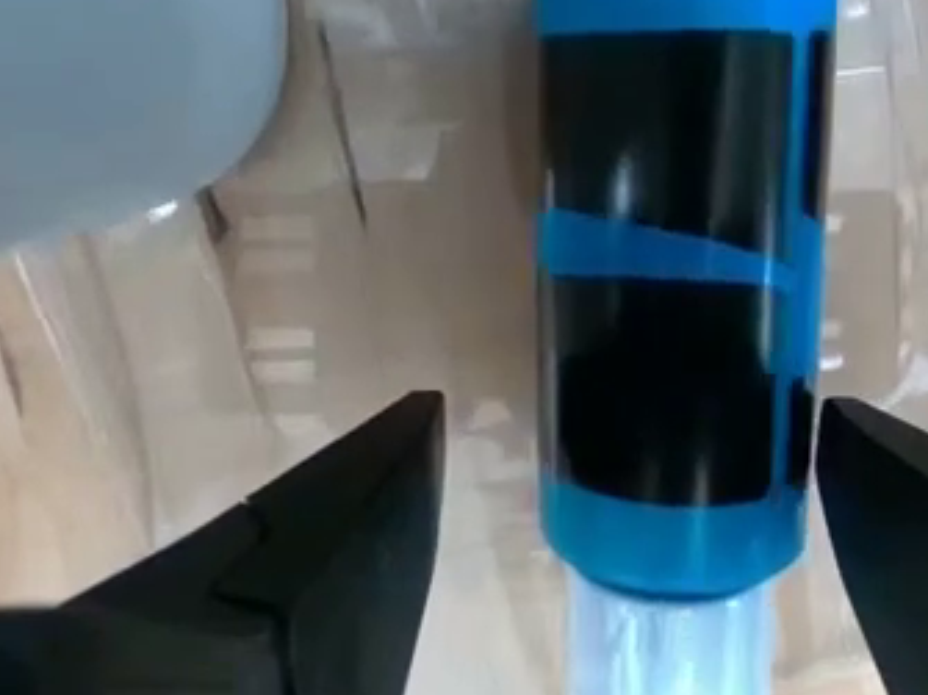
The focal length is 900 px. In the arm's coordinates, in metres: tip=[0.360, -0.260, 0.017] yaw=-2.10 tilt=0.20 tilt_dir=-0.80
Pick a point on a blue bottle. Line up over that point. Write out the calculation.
Blue bottle: at (680, 275)
Where the gripper would land: (634, 430)
Error right in the image ≈ 0.002 m
Error up in the image ≈ 0.021 m
Image right, in the arm's axes = (cos(yaw), sin(yaw)) = (cos(-2.10), sin(-2.10)) = (-0.505, -0.863)
Image up, in the arm's axes = (-sin(yaw), cos(yaw)) = (0.863, -0.505)
Move = error right × image right + error up × image up = 0.002 × (-0.505, -0.863) + 0.021 × (0.863, -0.505) = (0.017, -0.012) m
New position = tip + move = (0.360, -0.260) + (0.017, -0.012) = (0.377, -0.272) m
Distance to move = √(0.017² + (-0.012)²) = 0.021 m
Lined up before the move (within 0.02 m)? 0.021 ≥ 0.02, so no
